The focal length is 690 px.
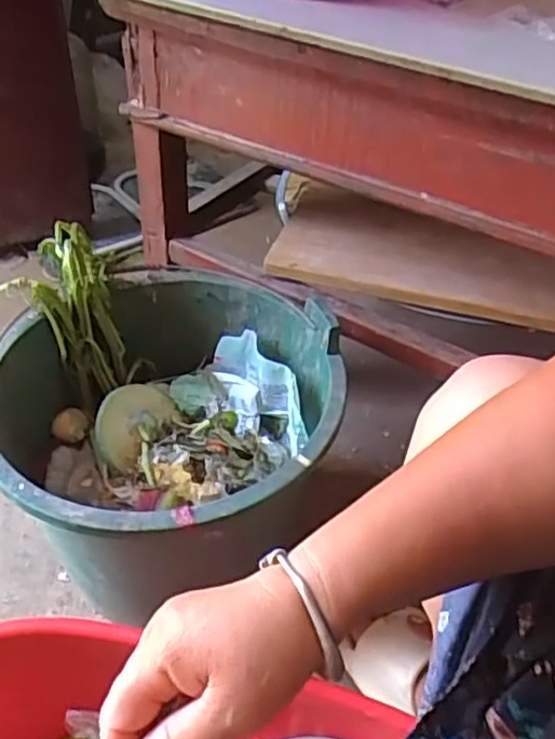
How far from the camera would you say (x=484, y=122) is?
0.552 meters

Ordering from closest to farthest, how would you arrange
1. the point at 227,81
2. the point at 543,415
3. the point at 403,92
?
the point at 543,415
the point at 403,92
the point at 227,81

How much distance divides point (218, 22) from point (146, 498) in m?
0.471

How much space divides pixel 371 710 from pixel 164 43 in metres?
0.667

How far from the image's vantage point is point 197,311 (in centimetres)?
83.1

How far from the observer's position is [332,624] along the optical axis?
13.04 inches

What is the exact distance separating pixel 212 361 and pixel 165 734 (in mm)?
569

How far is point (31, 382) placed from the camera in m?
0.770

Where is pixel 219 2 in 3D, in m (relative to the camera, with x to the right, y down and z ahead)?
(-0.060, -0.381, 0.703)

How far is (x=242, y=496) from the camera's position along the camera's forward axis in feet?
1.930

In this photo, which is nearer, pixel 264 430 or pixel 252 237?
pixel 264 430

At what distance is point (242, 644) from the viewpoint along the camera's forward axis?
0.313 m

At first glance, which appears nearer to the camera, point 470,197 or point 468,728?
point 468,728

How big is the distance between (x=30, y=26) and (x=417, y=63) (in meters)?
0.854

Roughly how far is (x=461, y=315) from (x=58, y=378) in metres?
0.461

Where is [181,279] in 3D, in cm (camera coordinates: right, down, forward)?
(-11.3, -10.7, 81.8)

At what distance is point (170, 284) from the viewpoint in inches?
32.11

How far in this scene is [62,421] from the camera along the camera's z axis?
0.805m

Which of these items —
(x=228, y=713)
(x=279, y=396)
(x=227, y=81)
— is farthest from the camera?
(x=279, y=396)

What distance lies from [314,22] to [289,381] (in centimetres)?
36.4

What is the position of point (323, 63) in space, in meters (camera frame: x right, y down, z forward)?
(0.041, -0.272, 0.601)

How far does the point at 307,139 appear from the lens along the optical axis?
66.6 centimetres
